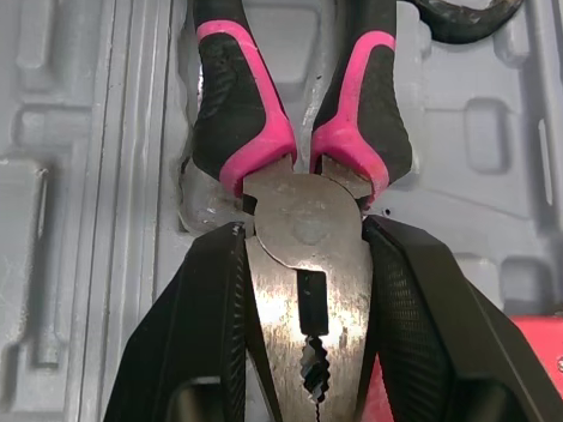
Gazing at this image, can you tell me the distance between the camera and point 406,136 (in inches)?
4.36

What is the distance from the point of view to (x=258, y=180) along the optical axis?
3.86 inches

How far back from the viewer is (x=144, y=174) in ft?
0.421

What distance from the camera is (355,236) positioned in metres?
0.089

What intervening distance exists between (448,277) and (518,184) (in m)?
0.085

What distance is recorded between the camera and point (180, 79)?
133 millimetres

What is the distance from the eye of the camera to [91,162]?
0.424ft

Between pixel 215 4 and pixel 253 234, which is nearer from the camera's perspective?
pixel 253 234

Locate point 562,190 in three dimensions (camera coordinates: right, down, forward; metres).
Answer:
(0.077, -0.006, 0.131)

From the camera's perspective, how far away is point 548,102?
0.448 feet

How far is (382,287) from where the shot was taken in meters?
0.081

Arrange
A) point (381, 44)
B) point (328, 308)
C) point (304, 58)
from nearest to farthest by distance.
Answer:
point (328, 308) < point (381, 44) < point (304, 58)

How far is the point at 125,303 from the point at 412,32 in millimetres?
113

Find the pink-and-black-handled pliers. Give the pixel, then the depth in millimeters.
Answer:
(307, 222), 90 millimeters

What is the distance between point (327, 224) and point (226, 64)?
1.91 inches

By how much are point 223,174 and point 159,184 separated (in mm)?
32

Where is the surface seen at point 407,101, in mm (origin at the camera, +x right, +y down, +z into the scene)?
(36, -31, 135)
